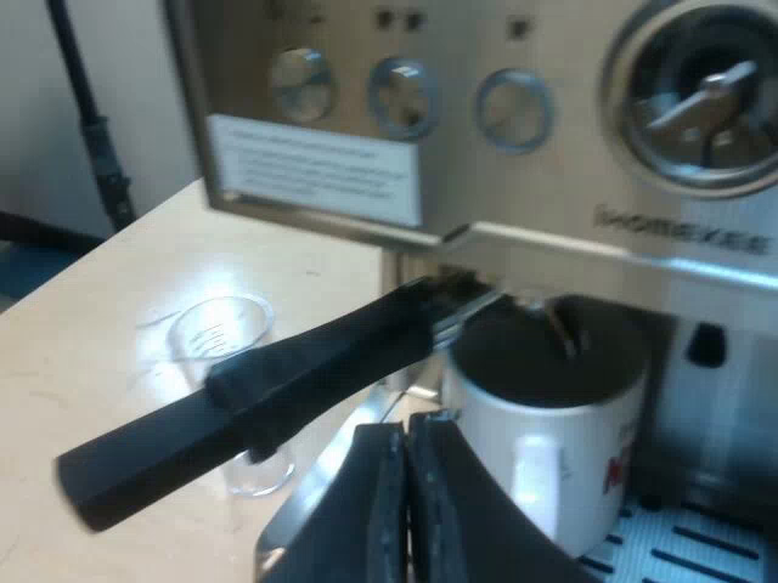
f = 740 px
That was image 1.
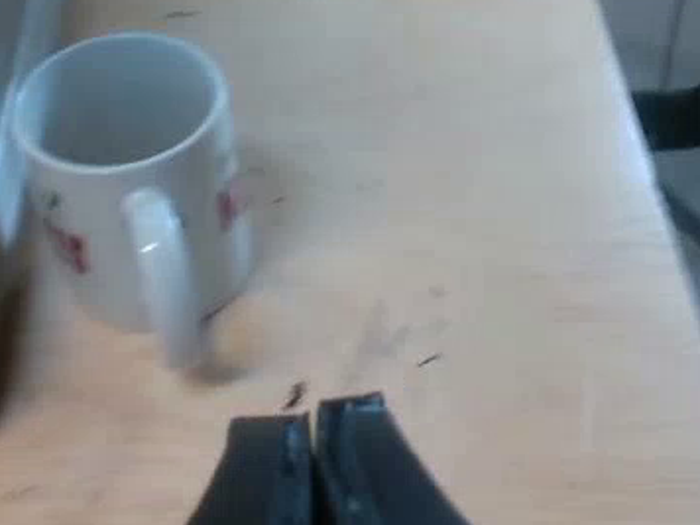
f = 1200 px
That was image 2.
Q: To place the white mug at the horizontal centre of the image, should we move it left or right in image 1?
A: left
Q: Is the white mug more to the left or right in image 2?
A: left
